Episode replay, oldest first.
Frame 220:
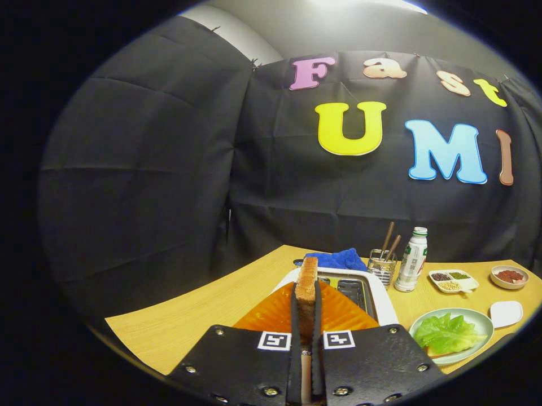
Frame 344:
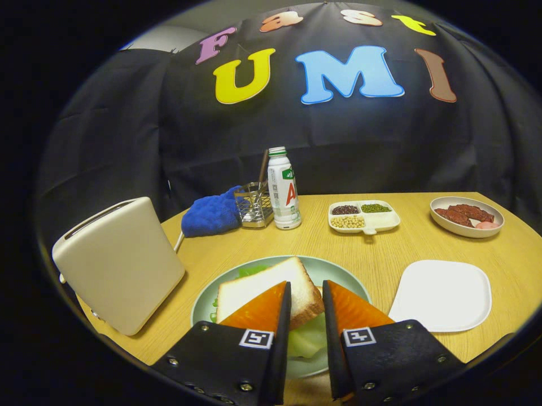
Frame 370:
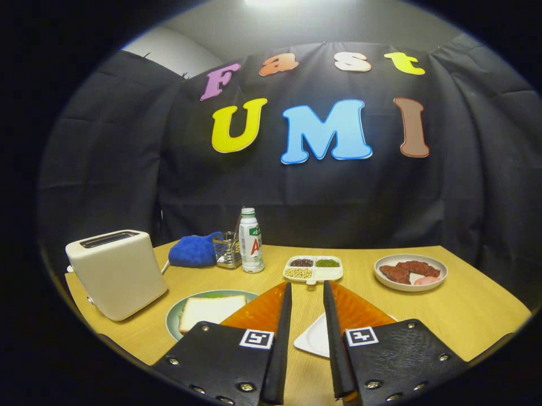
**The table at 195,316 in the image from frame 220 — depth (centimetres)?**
30.6 cm

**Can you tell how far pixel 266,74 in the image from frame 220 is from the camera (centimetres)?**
93.7 cm

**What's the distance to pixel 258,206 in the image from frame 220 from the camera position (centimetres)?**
92.9 cm

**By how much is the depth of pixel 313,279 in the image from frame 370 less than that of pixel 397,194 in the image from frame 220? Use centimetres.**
17.3 cm

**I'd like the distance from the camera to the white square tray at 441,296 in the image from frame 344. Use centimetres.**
11.8 cm

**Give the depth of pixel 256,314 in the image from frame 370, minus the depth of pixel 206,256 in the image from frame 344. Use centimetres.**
-26.5 cm

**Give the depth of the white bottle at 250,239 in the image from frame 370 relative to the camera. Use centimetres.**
48.8 cm

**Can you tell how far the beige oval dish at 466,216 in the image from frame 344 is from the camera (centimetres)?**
22.8 cm

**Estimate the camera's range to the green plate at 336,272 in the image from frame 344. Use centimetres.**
20.7 cm

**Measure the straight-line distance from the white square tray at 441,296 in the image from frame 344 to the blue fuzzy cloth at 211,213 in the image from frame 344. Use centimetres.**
49.4 cm

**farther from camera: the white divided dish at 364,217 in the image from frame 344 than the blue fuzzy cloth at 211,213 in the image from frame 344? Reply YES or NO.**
NO

